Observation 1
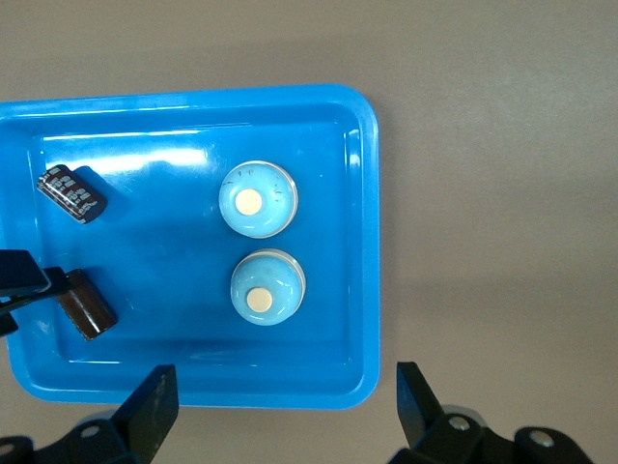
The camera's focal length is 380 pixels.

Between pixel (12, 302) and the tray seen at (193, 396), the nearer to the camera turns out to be pixel (12, 302).
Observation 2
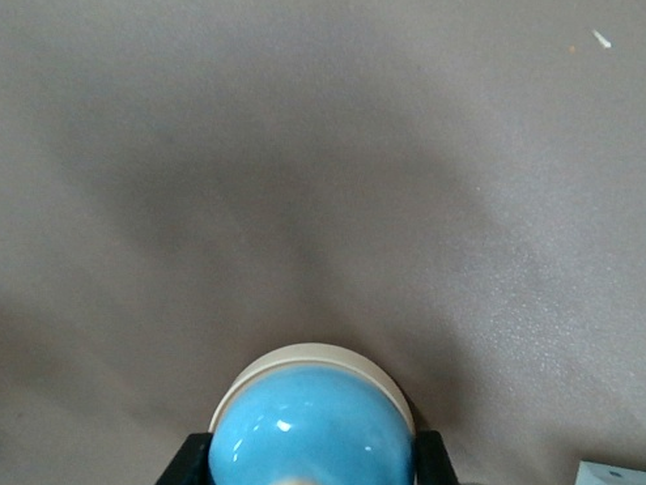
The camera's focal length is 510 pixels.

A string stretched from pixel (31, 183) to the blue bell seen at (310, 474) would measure 4.9 inches.
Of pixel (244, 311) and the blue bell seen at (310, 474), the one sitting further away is pixel (244, 311).
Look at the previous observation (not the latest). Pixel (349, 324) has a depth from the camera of 13.0 inches.
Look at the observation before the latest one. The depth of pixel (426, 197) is 12.2 inches.
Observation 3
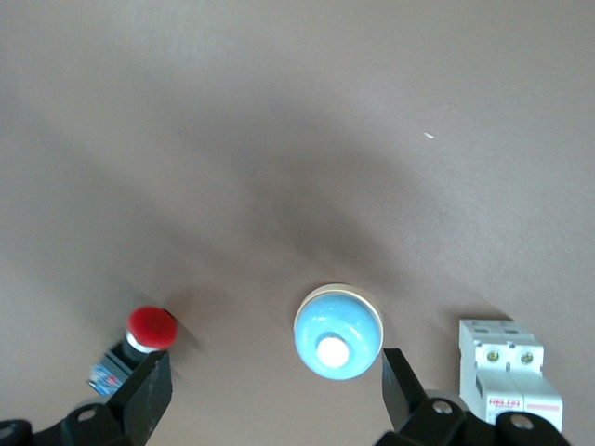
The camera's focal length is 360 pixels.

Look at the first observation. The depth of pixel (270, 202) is 11.1 inches.
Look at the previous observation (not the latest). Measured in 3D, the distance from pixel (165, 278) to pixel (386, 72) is 3.6 inches.
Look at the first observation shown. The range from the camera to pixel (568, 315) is 12.4 inches.
